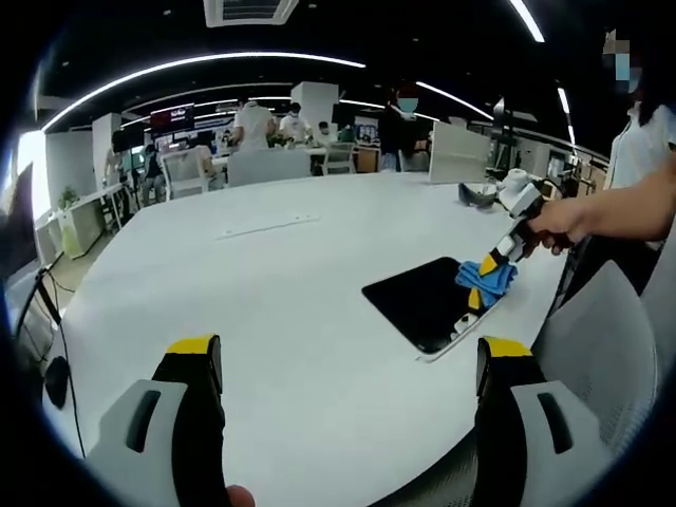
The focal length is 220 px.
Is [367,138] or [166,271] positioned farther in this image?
[367,138]

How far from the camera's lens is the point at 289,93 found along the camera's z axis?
14.095 feet

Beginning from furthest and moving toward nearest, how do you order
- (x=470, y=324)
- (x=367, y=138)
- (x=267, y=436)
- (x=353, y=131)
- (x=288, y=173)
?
(x=367, y=138) → (x=353, y=131) → (x=288, y=173) → (x=470, y=324) → (x=267, y=436)

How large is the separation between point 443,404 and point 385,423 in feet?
0.229

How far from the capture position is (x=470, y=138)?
1210mm

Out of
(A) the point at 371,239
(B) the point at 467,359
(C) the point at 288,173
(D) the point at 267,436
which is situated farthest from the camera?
(C) the point at 288,173

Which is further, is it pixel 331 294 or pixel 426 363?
pixel 331 294

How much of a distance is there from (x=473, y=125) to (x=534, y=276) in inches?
226.60

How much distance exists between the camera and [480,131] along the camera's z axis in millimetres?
4263

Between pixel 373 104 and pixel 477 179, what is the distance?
14.187 feet

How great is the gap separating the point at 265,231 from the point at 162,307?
0.354 meters

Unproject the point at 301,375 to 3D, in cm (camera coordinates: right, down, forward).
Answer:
(-5.3, 14.4, 23.2)

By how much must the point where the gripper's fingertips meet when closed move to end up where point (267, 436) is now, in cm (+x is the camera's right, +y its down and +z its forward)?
(-7.6, 13.4, 3.3)

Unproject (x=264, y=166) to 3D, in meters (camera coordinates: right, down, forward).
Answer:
(-0.478, -0.505, 1.183)

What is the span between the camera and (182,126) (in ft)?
6.112

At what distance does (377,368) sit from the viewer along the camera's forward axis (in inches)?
9.59

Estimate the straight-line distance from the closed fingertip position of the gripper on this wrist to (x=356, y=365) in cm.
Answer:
15.1

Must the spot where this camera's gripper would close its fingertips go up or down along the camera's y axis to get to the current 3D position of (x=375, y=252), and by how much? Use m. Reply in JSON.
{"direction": "up", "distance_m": 0.050}

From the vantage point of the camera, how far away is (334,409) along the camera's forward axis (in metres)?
0.195

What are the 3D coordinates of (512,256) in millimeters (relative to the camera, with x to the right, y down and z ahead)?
(279, 6, 300)

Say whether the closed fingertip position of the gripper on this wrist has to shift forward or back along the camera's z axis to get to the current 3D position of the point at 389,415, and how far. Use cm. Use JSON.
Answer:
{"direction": "forward", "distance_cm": 6.2}

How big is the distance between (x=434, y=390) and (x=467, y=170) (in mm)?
1508

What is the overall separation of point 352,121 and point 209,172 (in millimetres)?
3213

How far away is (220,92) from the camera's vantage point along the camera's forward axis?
11.838ft

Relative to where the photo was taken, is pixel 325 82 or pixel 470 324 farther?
pixel 325 82

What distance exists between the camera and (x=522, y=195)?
271 mm

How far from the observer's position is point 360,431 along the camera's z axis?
171 mm
